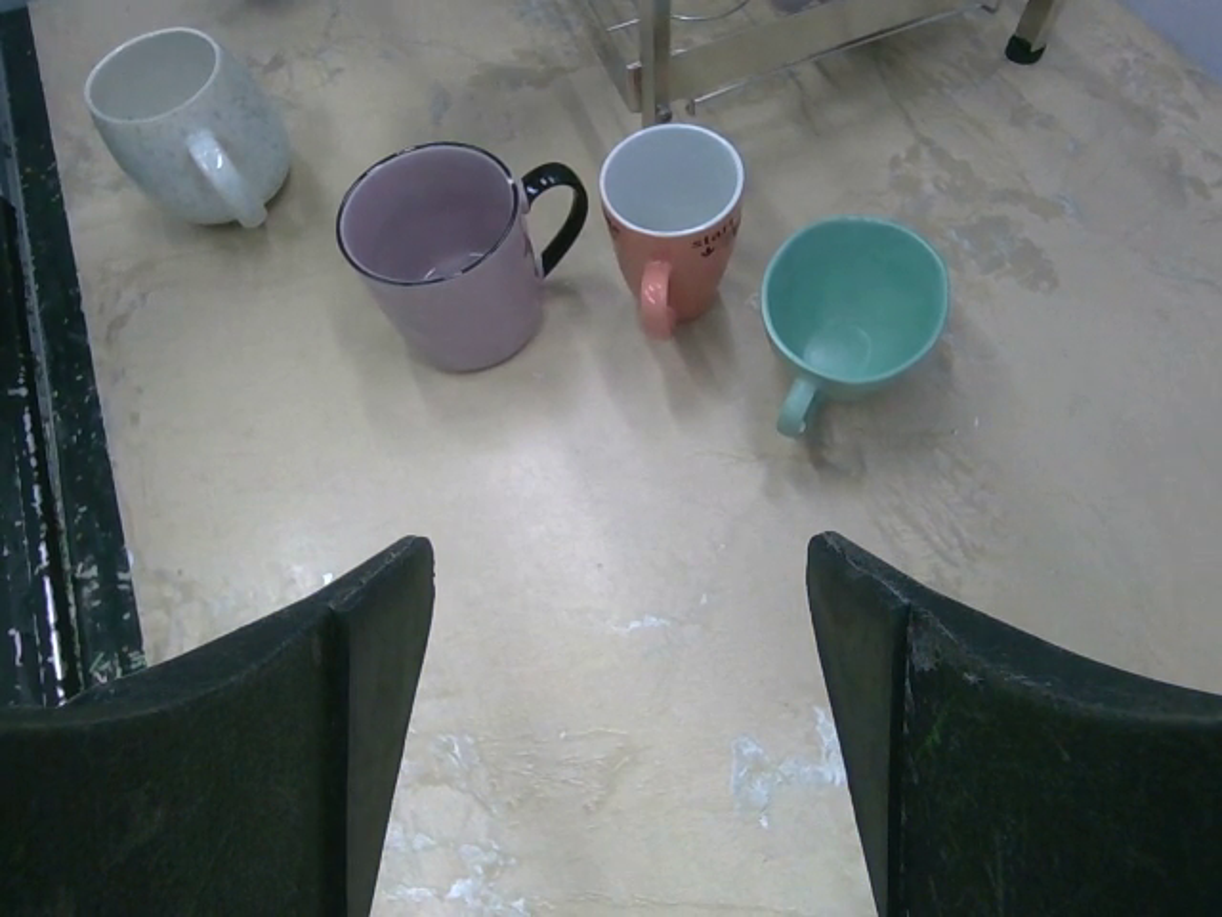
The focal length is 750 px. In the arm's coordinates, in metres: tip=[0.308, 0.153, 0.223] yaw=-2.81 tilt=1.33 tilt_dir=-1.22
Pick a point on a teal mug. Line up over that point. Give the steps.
Teal mug: pixel (854, 300)
Going straight down, the gripper lands at: (661, 699)
Gap right in the image ≈ 0.107 m
Gap up in the image ≈ 0.197 m
Image right, in the arm's axes = (cos(yaw), sin(yaw)) = (cos(-2.81), sin(-2.81)) = (-0.946, -0.326)
Image up, in the arm's axes = (-sin(yaw), cos(yaw)) = (0.326, -0.946)
Move = gap right × image right + gap up × image up = 0.107 × (-0.946, -0.326) + 0.197 × (0.326, -0.946) = (-0.037, -0.221) m
New position = tip + move = (0.308, 0.153) + (-0.037, -0.221) = (0.271, -0.068) m
Length of the move = √((-0.037)² + (-0.221)²) = 0.224 m
Already lined up (within 0.02 m)? 0.224 ≥ 0.02, so no
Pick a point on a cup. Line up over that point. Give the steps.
Cup: pixel (673, 176)
Going straight down, the gripper lands at: (661, 699)
Gap right in the image ≈ 0.014 m
Gap up in the image ≈ 0.244 m
Image right, in the arm's axes = (cos(yaw), sin(yaw)) = (cos(-2.81), sin(-2.81)) = (-0.946, -0.326)
Image up, in the arm's axes = (-sin(yaw), cos(yaw)) = (0.326, -0.946)
Move = gap right × image right + gap up × image up = 0.014 × (-0.946, -0.326) + 0.244 × (0.326, -0.946) = (0.066, -0.235) m
New position = tip + move = (0.308, 0.153) + (0.066, -0.235) = (0.374, -0.082) m
Length of the move = √(0.066² + (-0.235)²) = 0.244 m
Already lined up (within 0.02 m)? 0.244 ≥ 0.02, so no
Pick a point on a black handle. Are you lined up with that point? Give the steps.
Black handle: pixel (548, 176)
Going straight down, the gripper lands at: (661, 699)
Gap right in the image ≈ -0.048 m
Gap up in the image ≈ 0.240 m
Image right, in the arm's axes = (cos(yaw), sin(yaw)) = (cos(-2.81), sin(-2.81)) = (-0.946, -0.326)
Image up, in the arm's axes = (-sin(yaw), cos(yaw)) = (0.326, -0.946)
Move = gap right × image right + gap up × image up = -0.048 × (-0.946, -0.326) + 0.240 × (0.326, -0.946) = (0.124, -0.211) m
New position = tip + move = (0.308, 0.153) + (0.124, -0.211) = (0.432, -0.058) m
Length of the move = √(0.124² + (-0.211)²) = 0.245 m
Lined up (within 0.02 m)? 0.245 ≥ 0.02, so no
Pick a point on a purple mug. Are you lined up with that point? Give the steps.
Purple mug: pixel (430, 224)
Going straight down, the gripper lands at: (661, 699)
Gap right in the image ≈ -0.118 m
Gap up in the image ≈ 0.244 m
Image right, in the arm's axes = (cos(yaw), sin(yaw)) = (cos(-2.81), sin(-2.81)) = (-0.946, -0.326)
Image up, in the arm's axes = (-sin(yaw), cos(yaw)) = (0.326, -0.946)
Move = gap right × image right + gap up × image up = -0.118 × (-0.946, -0.326) + 0.244 × (0.326, -0.946) = (0.191, -0.192) m
New position = tip + move = (0.308, 0.153) + (0.191, -0.192) = (0.499, -0.039) m
Length of the move = √(0.191² + (-0.192)²) = 0.271 m
Lined up (within 0.02 m)? 0.271 ≥ 0.02, so no
